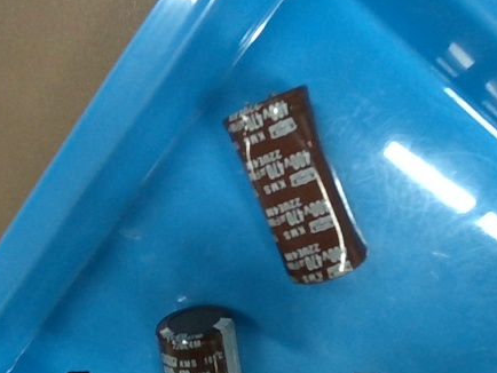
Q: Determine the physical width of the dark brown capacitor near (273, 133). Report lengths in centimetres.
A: Close to 2.4 centimetres.
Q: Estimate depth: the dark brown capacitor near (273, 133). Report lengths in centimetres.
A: Close to 13.3 centimetres.
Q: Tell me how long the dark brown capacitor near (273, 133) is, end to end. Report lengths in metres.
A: I'd say 0.059 metres.
